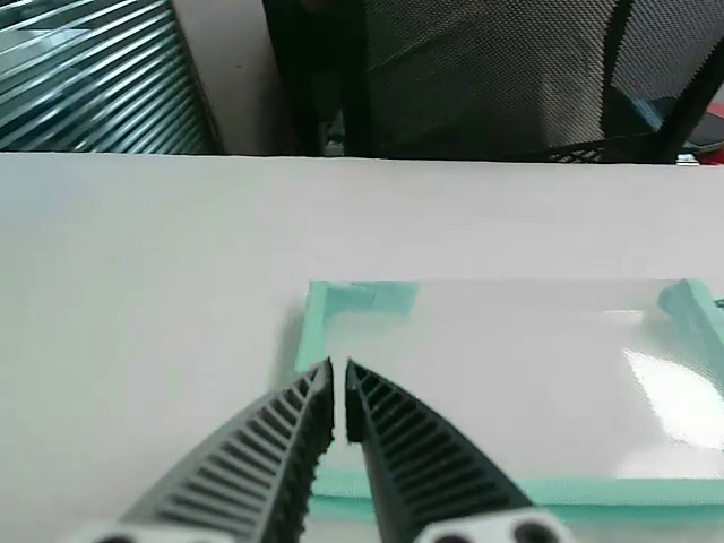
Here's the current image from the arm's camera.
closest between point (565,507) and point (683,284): Point (565,507).
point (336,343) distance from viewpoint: 296 millimetres.
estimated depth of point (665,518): 211 millimetres.
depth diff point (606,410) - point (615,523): 42 millimetres.
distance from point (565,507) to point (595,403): 62 millimetres.
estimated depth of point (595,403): 256 millimetres.
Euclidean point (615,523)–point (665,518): 21 millimetres.
